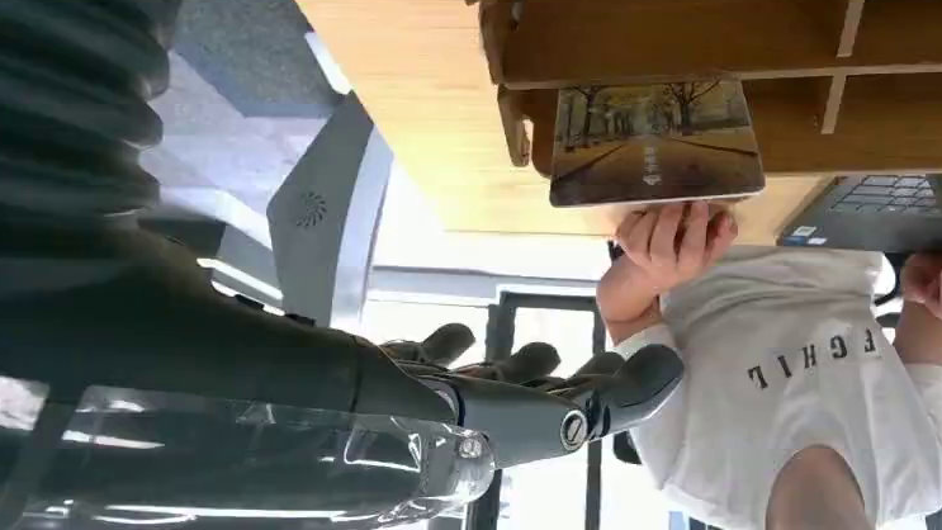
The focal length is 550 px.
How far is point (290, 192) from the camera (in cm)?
134.3
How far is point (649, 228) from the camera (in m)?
0.53
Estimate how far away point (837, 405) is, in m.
0.73
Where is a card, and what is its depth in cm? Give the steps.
Position in the image: (654, 142)
Endpoints: (555, 148), (753, 136)
Size in pixels = sqrt((753 - 555)**2 + (148 - 136)**2) = 198 px
Real size ~ 5.4 cm
Depth = focal length * real size / size in pixels = 550 * 5.4 / 198 = 15.0 cm
